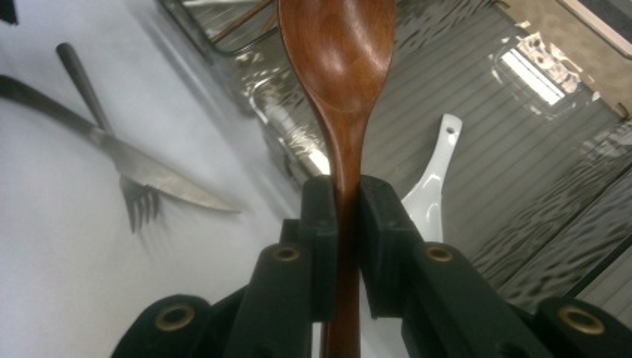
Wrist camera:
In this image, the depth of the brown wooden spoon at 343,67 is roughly 0.085 meters.
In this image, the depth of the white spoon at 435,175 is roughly 0.234 meters.
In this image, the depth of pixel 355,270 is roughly 0.090 meters.
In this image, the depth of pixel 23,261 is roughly 0.219 meters.
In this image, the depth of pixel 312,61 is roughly 0.083 meters.
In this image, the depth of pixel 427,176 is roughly 0.231 meters.
